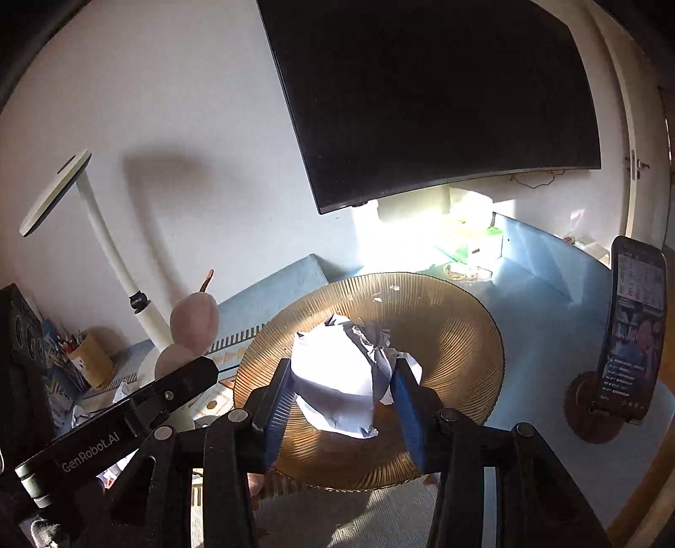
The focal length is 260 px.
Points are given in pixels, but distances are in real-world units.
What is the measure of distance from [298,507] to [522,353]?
0.307 m

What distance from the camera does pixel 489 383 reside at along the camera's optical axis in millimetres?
183

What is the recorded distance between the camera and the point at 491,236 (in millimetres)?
412

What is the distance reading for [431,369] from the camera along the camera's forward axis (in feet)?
0.879

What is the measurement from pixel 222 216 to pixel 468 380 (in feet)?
1.461

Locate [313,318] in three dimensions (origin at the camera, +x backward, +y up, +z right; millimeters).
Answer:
(-347, -26, -36)

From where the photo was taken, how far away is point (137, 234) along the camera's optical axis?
0.374 m

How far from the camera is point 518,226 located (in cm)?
37.3

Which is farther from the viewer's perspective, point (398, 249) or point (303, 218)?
point (398, 249)

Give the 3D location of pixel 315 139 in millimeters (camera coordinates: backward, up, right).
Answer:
(-302, 215, -33)

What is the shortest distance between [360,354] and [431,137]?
377mm

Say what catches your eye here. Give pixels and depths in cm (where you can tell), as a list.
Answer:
- crumpled paper ball (338, 388): 11.2 cm
- ribbed amber bowl (464, 337): 25.2 cm
- pencil cup (91, 358)
- phone (633, 329)

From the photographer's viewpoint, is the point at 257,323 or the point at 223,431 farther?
the point at 257,323

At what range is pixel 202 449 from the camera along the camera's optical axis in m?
0.066

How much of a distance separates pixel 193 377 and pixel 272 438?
0.079m

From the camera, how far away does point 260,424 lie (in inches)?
2.96

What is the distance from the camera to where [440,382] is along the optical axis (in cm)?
24.8

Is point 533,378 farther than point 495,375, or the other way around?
point 533,378
